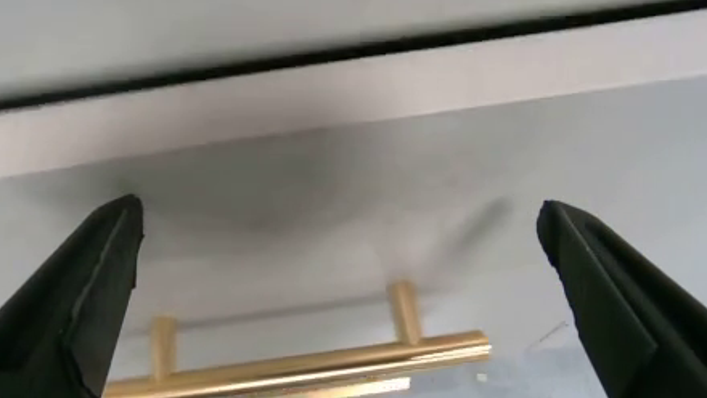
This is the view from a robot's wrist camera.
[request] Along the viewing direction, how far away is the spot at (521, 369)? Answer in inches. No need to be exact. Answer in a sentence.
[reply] Along the camera's viewing axis, the spot at (521, 369) is 25 in out.
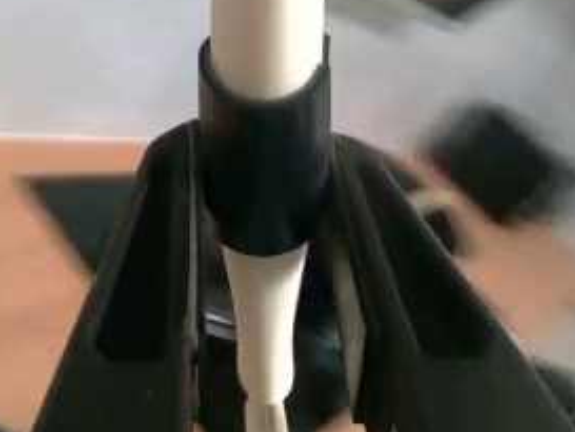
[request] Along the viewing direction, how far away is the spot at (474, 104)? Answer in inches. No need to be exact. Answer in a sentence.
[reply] Along the camera's viewing axis, the spot at (474, 104) is 70 in out.
